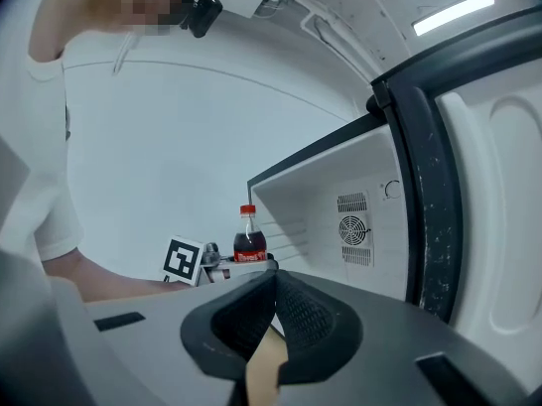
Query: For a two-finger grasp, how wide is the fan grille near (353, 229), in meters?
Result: 0.080
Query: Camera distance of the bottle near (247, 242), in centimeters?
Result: 25.6
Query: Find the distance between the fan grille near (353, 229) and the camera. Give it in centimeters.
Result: 36.4
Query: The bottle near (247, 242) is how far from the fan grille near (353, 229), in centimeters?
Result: 27.9
